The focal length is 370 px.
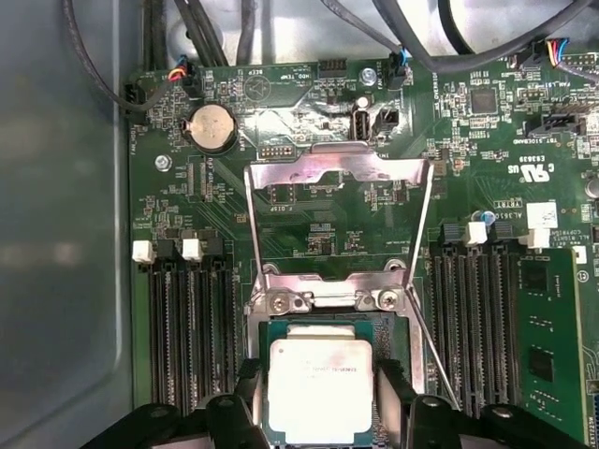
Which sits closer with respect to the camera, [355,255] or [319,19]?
[355,255]

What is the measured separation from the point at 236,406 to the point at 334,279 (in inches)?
2.91

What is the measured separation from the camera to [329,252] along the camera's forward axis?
16.4 centimetres

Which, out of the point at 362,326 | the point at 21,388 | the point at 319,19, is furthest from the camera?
the point at 319,19

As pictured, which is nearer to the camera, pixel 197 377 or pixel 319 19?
pixel 197 377

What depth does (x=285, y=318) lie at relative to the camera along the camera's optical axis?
0.16 metres

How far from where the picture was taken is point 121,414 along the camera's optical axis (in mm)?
157

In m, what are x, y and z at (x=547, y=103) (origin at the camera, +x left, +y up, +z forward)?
(-0.113, 0.057, 0.165)

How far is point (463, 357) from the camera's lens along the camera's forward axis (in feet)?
0.52

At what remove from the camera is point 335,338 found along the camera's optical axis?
15.9cm

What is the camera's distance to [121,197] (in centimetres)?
16.4

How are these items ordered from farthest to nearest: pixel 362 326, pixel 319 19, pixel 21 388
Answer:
pixel 319 19 → pixel 362 326 → pixel 21 388

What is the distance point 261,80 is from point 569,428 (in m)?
0.18

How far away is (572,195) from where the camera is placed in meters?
0.16

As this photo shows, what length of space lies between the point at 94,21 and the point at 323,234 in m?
0.13

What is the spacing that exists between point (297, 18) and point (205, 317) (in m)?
0.15

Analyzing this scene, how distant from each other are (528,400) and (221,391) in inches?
5.03

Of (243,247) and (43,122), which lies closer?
(43,122)

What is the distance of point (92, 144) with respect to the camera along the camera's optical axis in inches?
5.73

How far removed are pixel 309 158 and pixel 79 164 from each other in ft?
0.28

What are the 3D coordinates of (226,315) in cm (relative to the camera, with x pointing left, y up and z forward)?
(3.1, -3.8, 16.2)

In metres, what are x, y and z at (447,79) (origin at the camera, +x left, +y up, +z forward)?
(-0.068, 0.068, 0.167)

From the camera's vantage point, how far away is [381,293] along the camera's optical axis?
0.15 meters
